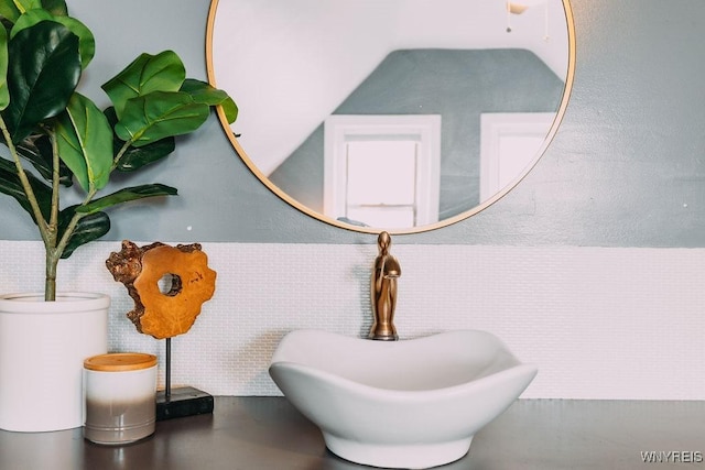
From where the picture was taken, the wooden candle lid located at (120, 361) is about 151 cm away.
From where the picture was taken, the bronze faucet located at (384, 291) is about 164 cm away.
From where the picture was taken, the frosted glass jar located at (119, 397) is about 147 cm away.
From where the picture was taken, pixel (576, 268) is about 172 cm away.
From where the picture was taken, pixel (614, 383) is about 172 cm away.
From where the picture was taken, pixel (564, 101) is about 172 cm away.
